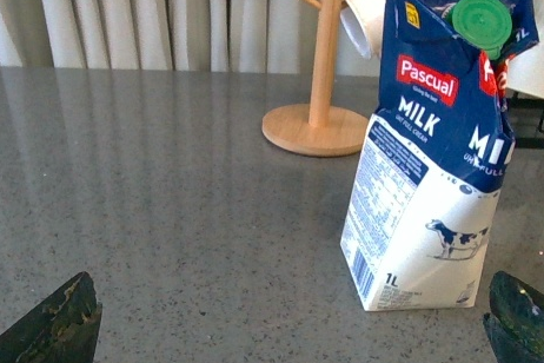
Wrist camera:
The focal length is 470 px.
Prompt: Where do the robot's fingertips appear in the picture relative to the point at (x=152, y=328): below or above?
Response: Above.

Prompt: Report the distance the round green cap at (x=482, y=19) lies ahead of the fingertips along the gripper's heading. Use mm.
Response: Approx. 161mm.

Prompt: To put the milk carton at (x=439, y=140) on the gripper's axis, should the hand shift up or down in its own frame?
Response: Down.

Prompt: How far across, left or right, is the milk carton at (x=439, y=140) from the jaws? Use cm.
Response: 9.7cm to the right.

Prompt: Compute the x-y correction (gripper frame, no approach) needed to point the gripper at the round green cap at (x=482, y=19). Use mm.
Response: 109mm to the right, then 23mm up.

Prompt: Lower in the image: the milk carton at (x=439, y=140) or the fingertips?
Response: The fingertips.

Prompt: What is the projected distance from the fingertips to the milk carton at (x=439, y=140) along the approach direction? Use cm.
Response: Approx. 15.0cm.

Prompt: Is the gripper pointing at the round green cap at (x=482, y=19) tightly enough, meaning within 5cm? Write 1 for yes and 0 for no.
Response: 0

